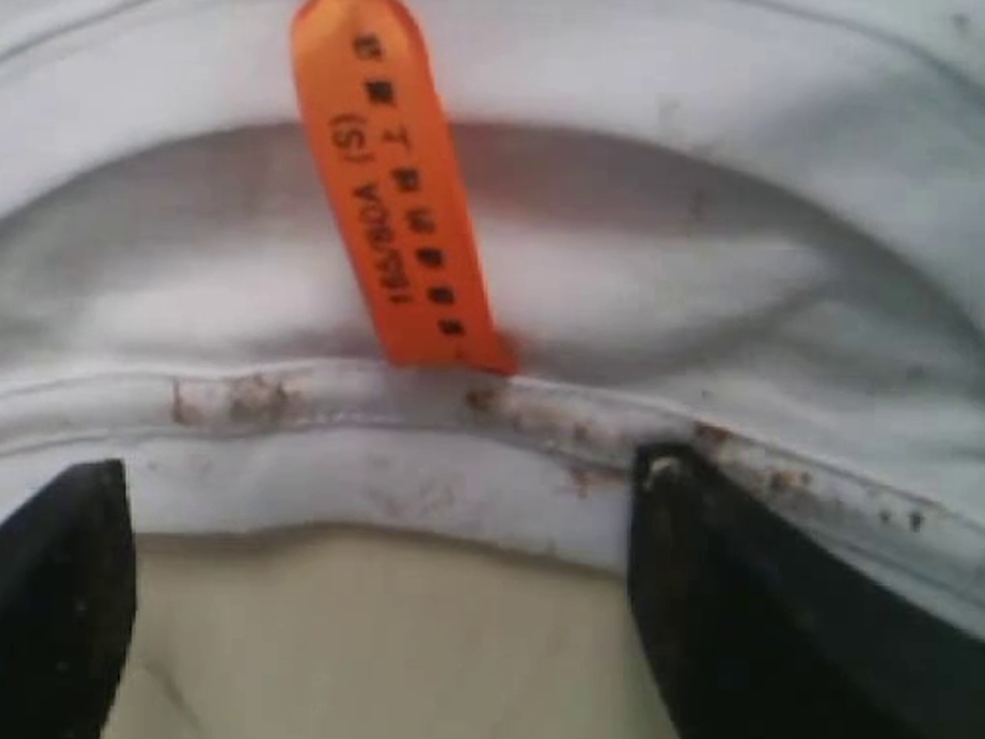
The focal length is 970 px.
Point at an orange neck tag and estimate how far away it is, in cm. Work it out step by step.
Location: (400, 197)
Opposite edges: (331, 201), (458, 165)
Apparent size = √((458 − 331)² + (201 − 165)²) = 132 px
Real size ≈ 1.5 cm
Depth = focal length × real size ÷ apparent size = 970 × 1.5 ÷ 132 = 11.0 cm
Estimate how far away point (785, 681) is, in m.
0.080
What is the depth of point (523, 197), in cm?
11.1
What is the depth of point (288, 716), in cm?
14.1
